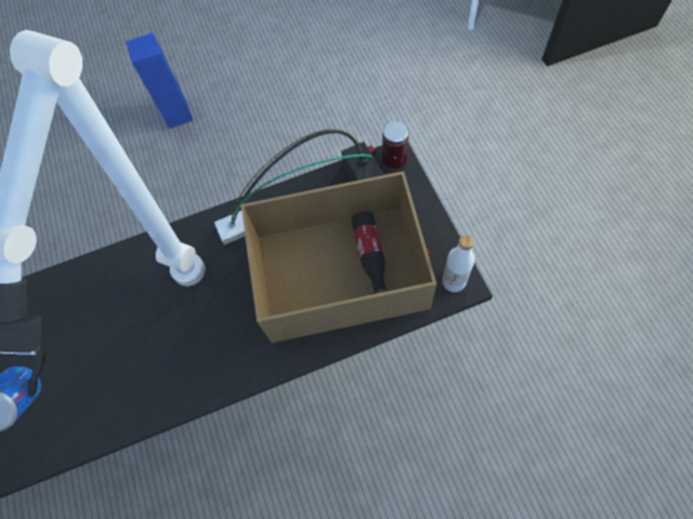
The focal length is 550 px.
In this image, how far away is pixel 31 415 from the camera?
1310 millimetres

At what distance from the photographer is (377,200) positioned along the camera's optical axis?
55.62 inches

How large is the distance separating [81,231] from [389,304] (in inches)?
61.29

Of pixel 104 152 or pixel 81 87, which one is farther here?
pixel 104 152

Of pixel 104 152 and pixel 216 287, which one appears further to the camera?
pixel 216 287

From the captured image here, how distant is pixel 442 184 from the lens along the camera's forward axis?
7.336 feet

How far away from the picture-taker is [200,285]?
1.420m

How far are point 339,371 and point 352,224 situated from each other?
72.0 cm

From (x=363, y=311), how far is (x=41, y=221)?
1.675 meters

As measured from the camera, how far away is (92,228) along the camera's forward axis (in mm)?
2252

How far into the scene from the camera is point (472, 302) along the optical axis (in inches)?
53.44

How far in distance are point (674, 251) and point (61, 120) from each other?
2632 mm

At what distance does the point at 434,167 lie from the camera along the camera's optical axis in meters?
2.272

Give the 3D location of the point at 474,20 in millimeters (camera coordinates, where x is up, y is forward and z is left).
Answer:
(1101, 2519, -589)

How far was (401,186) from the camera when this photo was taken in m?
1.370

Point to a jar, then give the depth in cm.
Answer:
[395,144], 142.5 cm

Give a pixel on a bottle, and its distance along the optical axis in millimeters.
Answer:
[459, 265], 1234 millimeters

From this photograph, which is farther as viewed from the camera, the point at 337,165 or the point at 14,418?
the point at 337,165

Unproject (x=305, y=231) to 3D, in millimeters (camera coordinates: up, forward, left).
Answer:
(74, 1462, 108)
